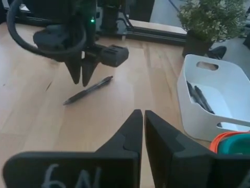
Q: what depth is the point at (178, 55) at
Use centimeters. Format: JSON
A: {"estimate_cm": 55.8}
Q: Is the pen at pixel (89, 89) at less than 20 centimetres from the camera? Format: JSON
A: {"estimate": false}
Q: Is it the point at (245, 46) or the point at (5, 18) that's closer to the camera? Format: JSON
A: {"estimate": "point at (5, 18)"}
